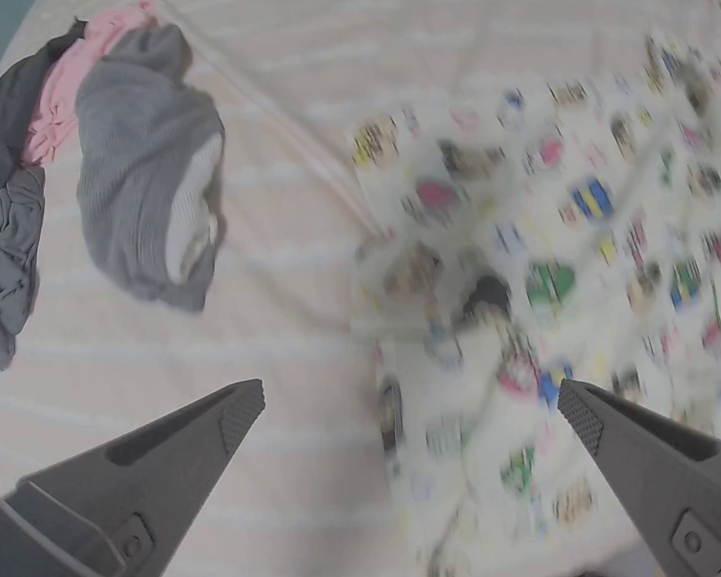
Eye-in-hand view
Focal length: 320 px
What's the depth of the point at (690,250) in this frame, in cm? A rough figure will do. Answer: Approx. 20 cm
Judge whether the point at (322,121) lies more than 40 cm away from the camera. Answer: No
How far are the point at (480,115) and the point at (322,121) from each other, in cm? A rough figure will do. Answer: Approx. 15 cm
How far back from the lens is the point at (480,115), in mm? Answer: Approx. 238 mm
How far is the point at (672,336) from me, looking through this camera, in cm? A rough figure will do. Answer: Approx. 22 cm
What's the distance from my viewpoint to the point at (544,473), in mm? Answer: Approx. 216 mm
